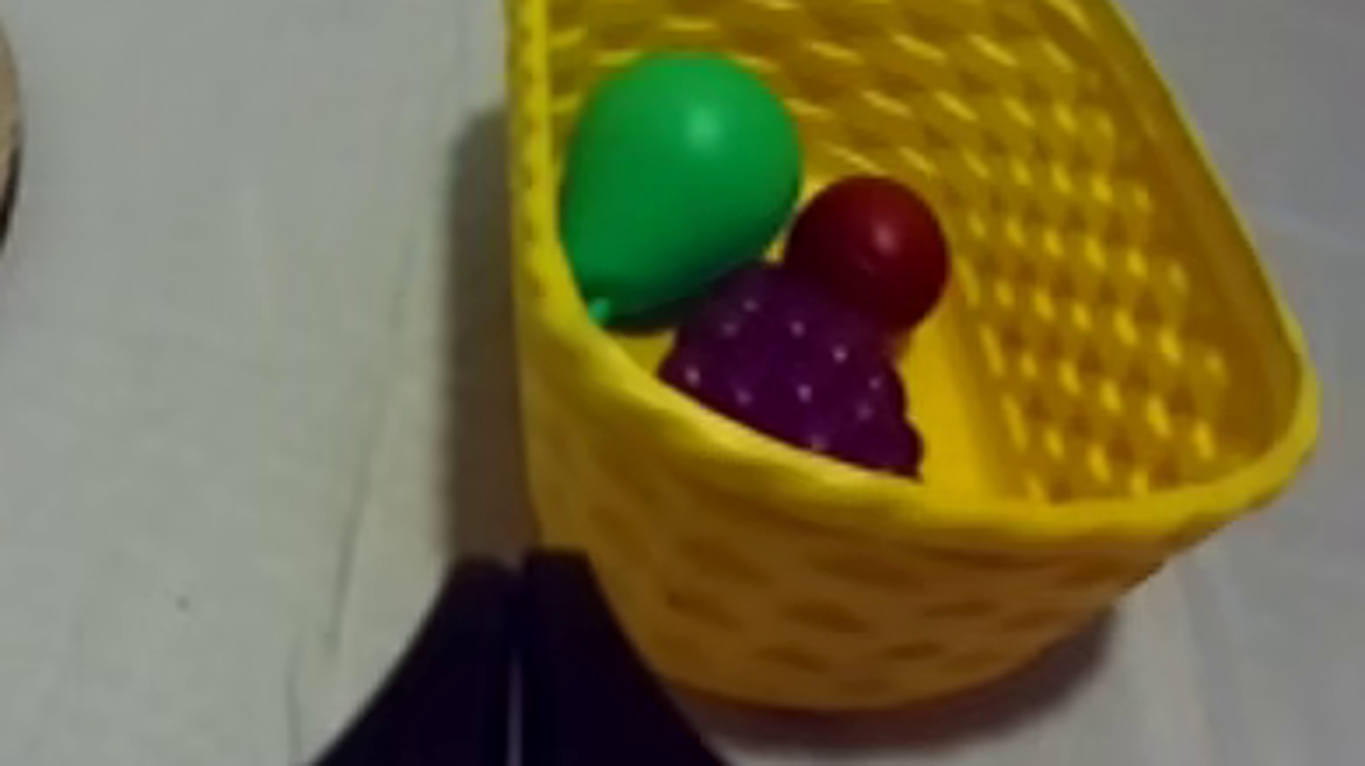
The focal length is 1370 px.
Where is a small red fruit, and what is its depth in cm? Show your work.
Pixel: (869, 243)
Endpoints: (811, 203), (943, 288)
Span in pixels = √((943 − 811)² + (288 − 203)²) = 157 px
Real span ≈ 4.4 cm
Distance = focal length × real span / span in pixels = 1370 × 4.4 / 157 = 38.4 cm
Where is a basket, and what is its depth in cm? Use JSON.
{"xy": [820, 585], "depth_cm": 24.0}
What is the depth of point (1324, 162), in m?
0.541
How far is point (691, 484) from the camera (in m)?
0.227
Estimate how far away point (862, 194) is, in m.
0.371
